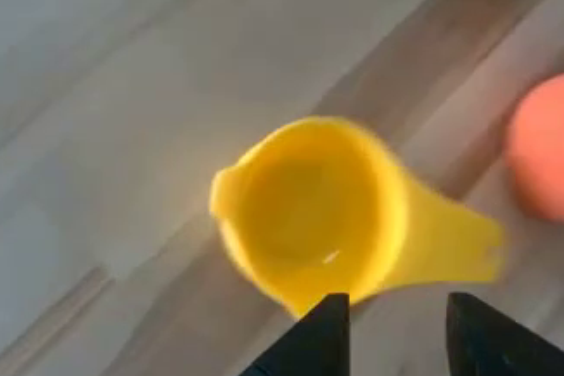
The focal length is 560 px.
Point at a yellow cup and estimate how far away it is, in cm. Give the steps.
Position in the image: (336, 226)
Edge pixels: (336, 118), (369, 295)
Apparent span = √((369 - 336)² + (295 - 118)²) = 180 px
Real span ≈ 7.1 cm
Distance from the camera = focal length · real span / apparent span = 560 · 7.1 / 180 = 22.1 cm
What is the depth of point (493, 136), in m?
0.297
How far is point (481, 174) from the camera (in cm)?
29.4
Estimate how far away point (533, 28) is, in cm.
30.8
